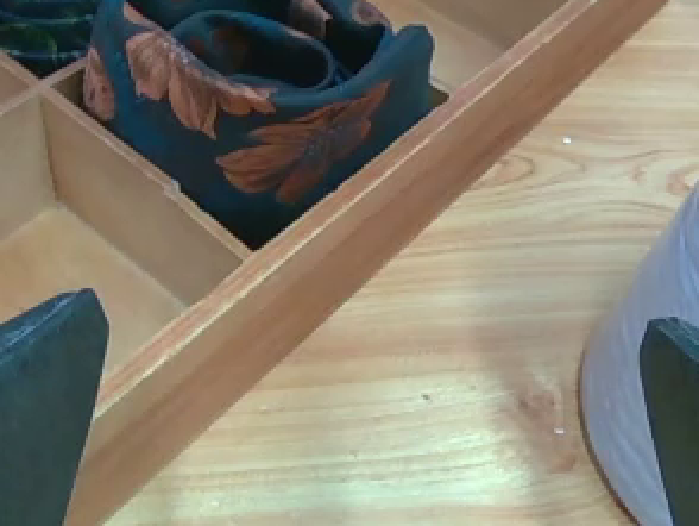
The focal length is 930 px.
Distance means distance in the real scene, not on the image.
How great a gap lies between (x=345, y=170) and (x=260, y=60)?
5.2 cm

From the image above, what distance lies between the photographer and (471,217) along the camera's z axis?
1.001 ft

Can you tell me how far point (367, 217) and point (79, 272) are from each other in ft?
0.282

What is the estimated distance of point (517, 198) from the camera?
1.026ft

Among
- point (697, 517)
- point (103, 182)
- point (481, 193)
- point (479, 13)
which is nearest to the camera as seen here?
point (697, 517)

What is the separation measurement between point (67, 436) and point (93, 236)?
5.85 inches

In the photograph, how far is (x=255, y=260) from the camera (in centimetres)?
22.2

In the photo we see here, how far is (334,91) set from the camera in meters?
0.216

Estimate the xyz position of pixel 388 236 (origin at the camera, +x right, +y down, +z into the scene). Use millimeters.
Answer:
(12, -8, 275)

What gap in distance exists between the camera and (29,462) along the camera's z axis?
12.2 cm

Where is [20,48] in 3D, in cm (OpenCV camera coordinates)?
(-9.7, -6.3, 27.1)

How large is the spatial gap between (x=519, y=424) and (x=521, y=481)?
17 millimetres

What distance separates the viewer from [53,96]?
9.85 inches

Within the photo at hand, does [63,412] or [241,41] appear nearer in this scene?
[63,412]

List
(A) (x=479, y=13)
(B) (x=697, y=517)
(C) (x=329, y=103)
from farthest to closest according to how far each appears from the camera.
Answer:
(A) (x=479, y=13) > (C) (x=329, y=103) > (B) (x=697, y=517)

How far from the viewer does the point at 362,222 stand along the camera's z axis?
0.252 meters

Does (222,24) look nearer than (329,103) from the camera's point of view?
No

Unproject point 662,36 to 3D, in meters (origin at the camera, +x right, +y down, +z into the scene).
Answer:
(0.131, -0.095, 0.380)

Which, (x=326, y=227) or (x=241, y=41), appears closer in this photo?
(x=326, y=227)

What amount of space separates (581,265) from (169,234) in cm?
13.2

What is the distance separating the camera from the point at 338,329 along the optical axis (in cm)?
27.2

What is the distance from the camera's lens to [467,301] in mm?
283

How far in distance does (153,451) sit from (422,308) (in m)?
0.092
